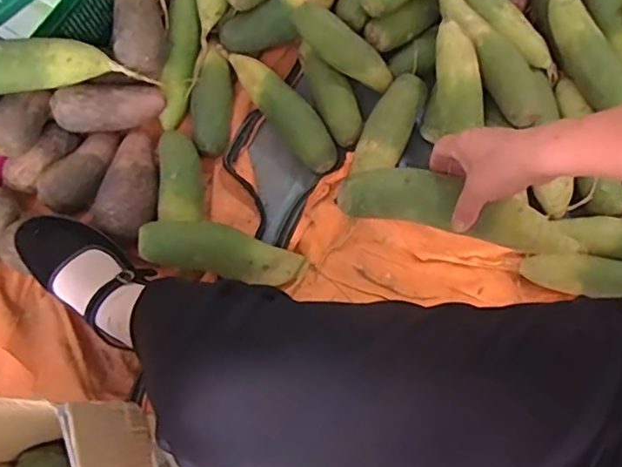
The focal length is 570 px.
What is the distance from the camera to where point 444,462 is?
0.326 meters

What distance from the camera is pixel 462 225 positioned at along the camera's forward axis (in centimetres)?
54.1

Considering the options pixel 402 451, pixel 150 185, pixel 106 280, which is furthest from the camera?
pixel 150 185

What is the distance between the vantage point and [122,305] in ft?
2.080

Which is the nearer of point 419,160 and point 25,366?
point 25,366

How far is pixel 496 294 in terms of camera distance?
0.744 m

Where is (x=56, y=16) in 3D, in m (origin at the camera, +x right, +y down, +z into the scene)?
(-0.346, -0.294, 0.781)

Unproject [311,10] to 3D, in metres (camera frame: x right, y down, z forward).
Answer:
(0.000, -0.295, 0.759)

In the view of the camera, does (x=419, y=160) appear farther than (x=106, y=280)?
Yes

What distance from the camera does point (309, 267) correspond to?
760 millimetres

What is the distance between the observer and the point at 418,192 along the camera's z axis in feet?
1.836

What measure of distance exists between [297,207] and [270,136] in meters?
0.128

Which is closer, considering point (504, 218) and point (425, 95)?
point (504, 218)

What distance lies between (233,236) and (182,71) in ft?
0.946

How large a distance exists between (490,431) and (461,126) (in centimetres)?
47.8

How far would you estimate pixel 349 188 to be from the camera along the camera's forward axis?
560 millimetres

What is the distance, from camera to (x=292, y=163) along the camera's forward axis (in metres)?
0.800

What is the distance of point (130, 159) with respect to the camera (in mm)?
759

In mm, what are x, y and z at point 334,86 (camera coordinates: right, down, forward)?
(33, -204, 795)

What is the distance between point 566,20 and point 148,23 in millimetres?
562

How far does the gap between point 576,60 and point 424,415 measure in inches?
24.44

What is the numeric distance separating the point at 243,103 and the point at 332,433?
24.08 inches

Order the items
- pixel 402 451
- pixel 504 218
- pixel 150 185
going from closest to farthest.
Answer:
1. pixel 402 451
2. pixel 504 218
3. pixel 150 185
